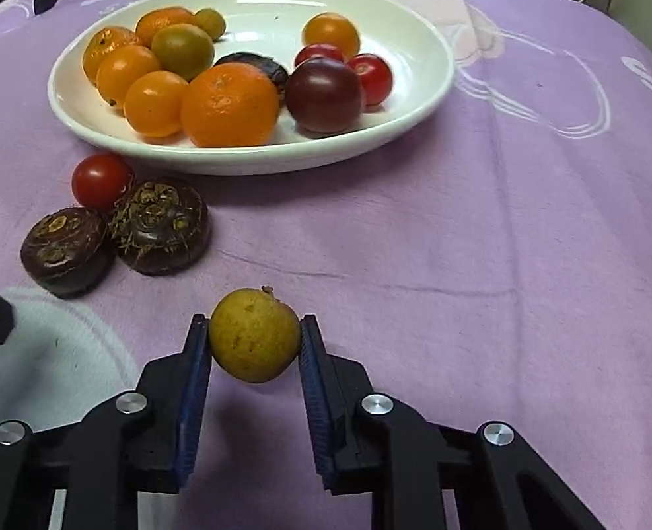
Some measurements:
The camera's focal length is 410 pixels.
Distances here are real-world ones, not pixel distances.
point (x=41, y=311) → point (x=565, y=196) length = 10.4 in
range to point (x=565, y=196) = 7.6 in
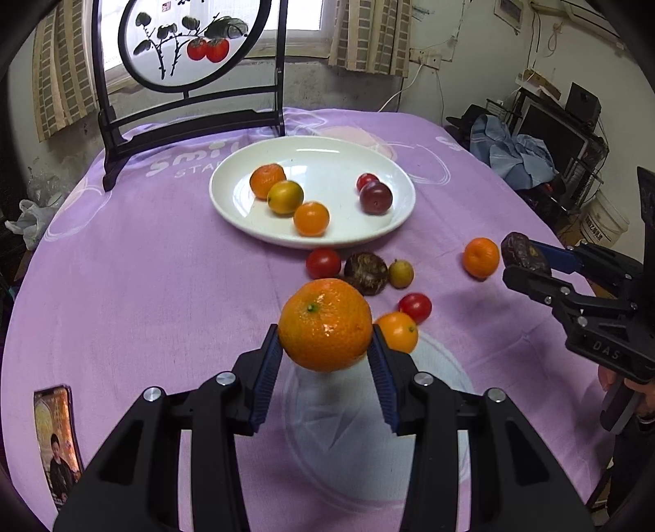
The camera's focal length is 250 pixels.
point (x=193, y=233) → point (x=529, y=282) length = 12.4 in
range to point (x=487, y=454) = 1.8 in
